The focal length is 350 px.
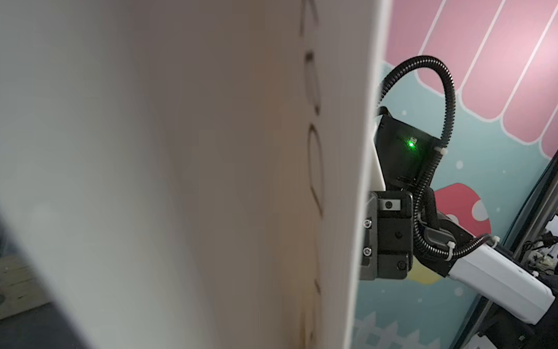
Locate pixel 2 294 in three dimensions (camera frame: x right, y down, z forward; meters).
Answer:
(-0.446, 0.193, 0.667)

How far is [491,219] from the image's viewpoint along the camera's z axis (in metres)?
0.669

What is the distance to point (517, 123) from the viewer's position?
63.2cm

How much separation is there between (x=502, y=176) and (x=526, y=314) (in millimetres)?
347

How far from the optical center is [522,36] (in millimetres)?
608

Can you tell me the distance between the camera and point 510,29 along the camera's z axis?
2.000 feet

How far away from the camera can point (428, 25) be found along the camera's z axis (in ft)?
2.066

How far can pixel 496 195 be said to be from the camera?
0.660m

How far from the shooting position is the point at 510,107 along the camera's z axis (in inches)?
24.80

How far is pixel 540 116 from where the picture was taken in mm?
624

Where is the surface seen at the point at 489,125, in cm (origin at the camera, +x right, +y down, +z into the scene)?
(42.3, -9.4, 64.1)

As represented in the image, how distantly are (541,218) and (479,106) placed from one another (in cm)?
26.1

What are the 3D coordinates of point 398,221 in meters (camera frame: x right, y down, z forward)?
(0.098, 0.036, 0.269)

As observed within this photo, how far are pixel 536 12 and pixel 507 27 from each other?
0.195 feet

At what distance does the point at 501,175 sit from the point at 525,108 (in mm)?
131

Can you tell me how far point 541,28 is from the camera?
60.0cm

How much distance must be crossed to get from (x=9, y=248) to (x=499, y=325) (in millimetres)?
918
